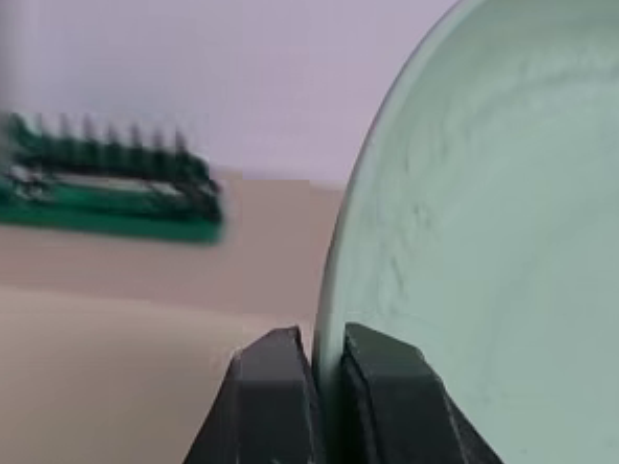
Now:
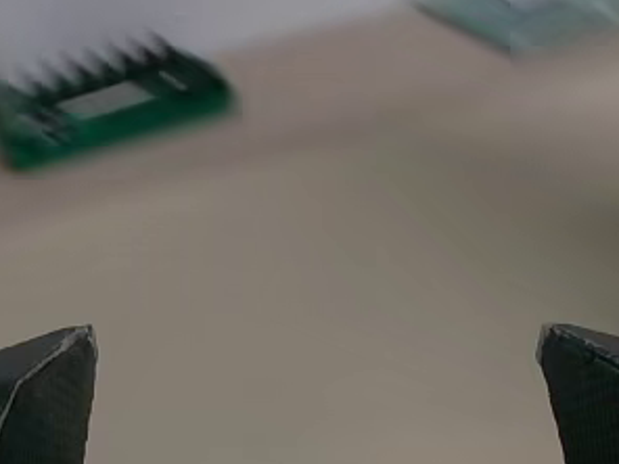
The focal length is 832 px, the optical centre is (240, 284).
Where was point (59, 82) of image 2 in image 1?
[66, 147]
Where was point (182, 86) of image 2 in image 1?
[179, 202]
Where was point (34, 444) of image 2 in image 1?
on the gripper
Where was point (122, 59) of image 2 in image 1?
[134, 153]
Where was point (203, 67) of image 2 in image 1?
[208, 191]
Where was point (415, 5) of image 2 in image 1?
hidden
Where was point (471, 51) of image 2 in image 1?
hidden
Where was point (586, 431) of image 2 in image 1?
on the gripper
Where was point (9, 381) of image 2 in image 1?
on the gripper
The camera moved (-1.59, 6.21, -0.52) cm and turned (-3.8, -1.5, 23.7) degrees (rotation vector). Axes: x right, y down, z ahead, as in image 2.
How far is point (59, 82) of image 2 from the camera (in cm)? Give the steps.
Same point in image 1: (66, 147)
Lens distortion: small
Without the rotation = (66, 147) rotated by (3.8, 1.5, -23.7) degrees = (35, 170)
Disparity in y = 170 - 82 = 88 px
Pixels from centre = 170 - 284 = -114 px
Depth = (focal length * move down - pixels from centre * move ahead) / disparity = (832 * 6.21 - (-114) * (-0.52)) / 88 = (5166.72 - 59.28) / 88 = 5107.44 / 88 = 58.0 cm
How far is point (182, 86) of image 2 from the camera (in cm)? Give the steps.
Same point in image 1: (179, 202)
Lens distortion: small
Without the rotation = (179, 202) rotated by (3.8, 1.5, -23.7) degrees = (161, 175)
Disparity in y = 175 - 86 = 89 px
Pixels from centre = 175 - 284 = -109 px
Depth = (focal length * move down - pixels from centre * move ahead) / disparity = (832 * 6.21 - (-109) * (-0.52)) / 89 = (5166.72 - 56.68) / 89 = 5110.04 / 89 = 57.4 cm
